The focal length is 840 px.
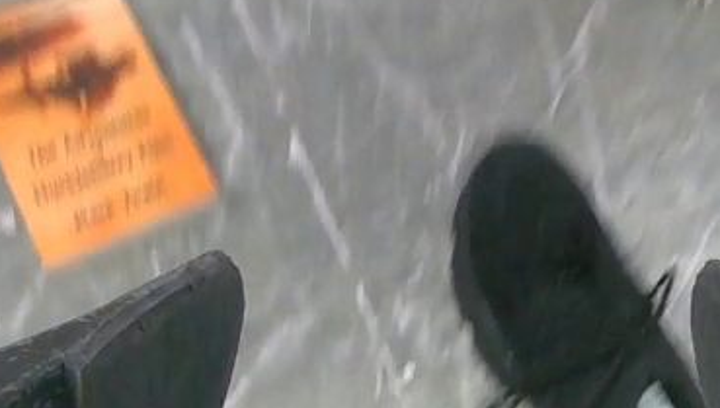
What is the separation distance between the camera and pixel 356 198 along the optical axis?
0.573 meters

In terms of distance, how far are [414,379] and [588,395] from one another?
0.397 feet

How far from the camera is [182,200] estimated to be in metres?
0.539

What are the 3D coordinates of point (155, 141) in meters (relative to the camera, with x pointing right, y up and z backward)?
(-0.125, 0.040, -0.553)

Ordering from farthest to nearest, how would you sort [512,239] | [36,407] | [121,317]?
1. [512,239]
2. [121,317]
3. [36,407]

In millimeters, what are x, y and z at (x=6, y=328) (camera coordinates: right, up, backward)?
(-200, -71, -528)

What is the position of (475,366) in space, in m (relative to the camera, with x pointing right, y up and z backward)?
(0.075, -0.103, -0.540)

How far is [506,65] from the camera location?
61.9cm

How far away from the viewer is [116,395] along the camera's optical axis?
10.7 cm

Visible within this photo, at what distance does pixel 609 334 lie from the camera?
18.04 inches

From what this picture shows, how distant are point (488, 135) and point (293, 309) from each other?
0.182 metres

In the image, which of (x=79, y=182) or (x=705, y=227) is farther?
(x=705, y=227)

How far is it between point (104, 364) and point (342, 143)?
1.596 feet

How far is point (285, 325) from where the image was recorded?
540 mm

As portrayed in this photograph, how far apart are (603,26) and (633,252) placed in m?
0.186

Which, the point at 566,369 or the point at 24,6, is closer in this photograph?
the point at 566,369

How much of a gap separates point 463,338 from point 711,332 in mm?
424

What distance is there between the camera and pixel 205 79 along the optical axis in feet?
1.946

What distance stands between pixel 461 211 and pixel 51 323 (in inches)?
9.98

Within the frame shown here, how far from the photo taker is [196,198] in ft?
1.774

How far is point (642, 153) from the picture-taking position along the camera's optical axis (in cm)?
60.3

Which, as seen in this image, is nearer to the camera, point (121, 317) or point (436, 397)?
point (121, 317)

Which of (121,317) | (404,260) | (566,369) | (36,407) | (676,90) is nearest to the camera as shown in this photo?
(36,407)
